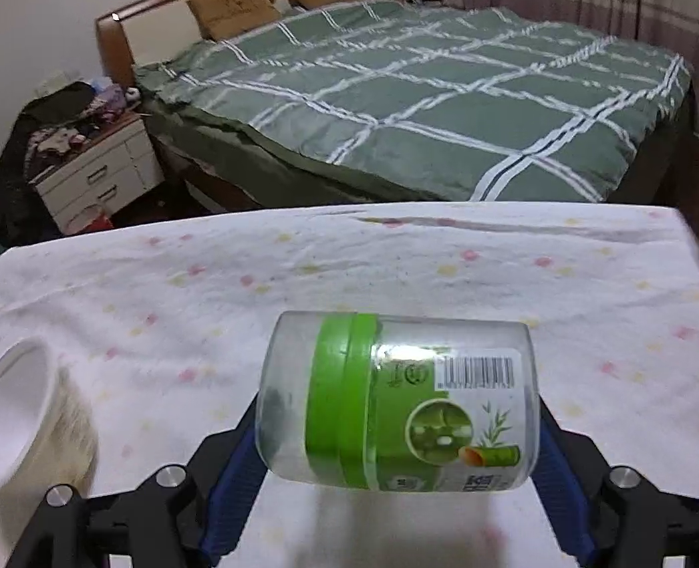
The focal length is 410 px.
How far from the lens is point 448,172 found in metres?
0.62

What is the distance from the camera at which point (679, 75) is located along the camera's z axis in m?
1.02

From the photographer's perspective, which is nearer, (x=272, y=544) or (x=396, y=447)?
(x=396, y=447)

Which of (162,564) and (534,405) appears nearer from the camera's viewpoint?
(162,564)

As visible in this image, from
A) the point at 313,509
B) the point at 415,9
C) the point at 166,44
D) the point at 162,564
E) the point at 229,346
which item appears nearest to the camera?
the point at 162,564

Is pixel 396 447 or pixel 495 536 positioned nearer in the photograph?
pixel 396 447

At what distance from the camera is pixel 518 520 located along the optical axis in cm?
13.0

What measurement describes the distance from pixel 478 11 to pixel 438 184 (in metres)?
1.66

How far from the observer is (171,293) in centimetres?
24.7

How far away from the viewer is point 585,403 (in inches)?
6.18

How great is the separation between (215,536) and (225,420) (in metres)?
0.13

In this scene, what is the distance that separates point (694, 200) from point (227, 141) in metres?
1.99

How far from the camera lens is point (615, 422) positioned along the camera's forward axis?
0.480 feet

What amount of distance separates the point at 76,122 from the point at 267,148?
3.936ft

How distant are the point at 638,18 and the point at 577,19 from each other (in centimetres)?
43.7

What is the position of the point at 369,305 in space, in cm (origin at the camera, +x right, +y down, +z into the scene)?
(1.0, 1.1, 21.5)

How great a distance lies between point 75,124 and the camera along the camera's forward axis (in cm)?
142.4

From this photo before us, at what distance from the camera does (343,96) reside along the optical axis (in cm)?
99.9

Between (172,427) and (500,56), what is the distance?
1.39 metres

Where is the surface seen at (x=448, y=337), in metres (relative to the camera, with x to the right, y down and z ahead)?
(0.025, 0.014, 0.102)

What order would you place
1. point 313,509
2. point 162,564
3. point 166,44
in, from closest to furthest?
point 162,564 → point 313,509 → point 166,44

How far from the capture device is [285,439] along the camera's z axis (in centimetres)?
9.6

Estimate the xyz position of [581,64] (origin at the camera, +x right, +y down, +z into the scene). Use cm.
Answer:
(73.5, -73.3, 104.6)
